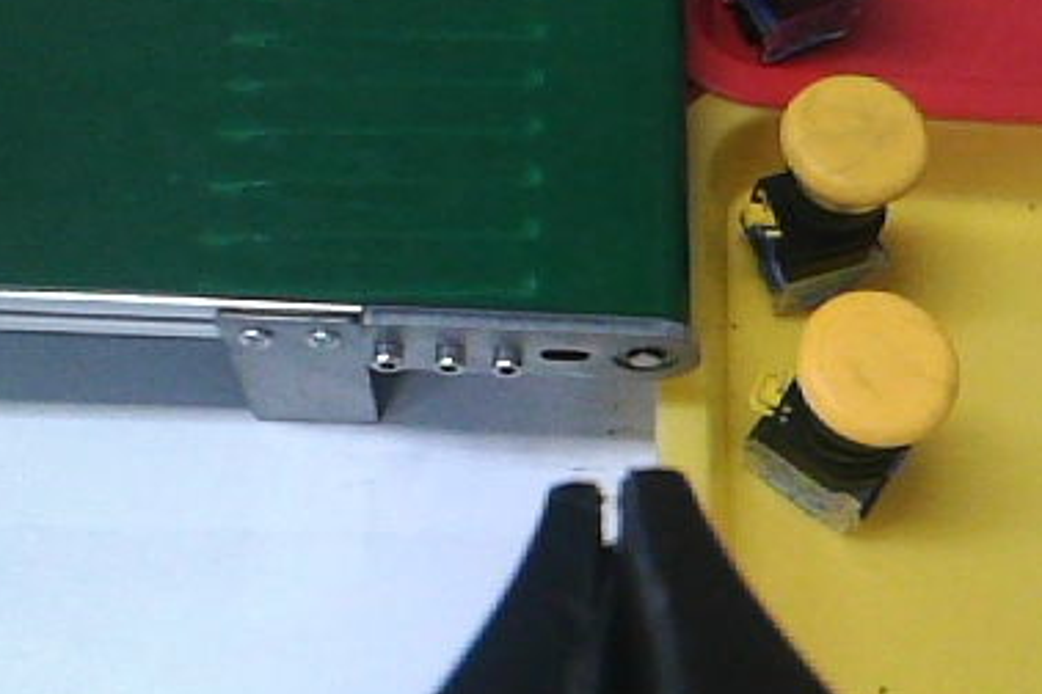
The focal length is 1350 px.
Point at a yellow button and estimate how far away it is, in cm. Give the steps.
Location: (877, 370)
Edges: (798, 370), (957, 370)
Size in the image = 957 - 798 = 159 px
True size ≈ 3.7 cm
Distance from the camera = focal length * true size / size in the image = 1350 * 3.7 / 159 = 31.4 cm
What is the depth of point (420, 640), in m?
0.350
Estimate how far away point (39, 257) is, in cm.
31.8
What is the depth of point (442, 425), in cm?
38.0
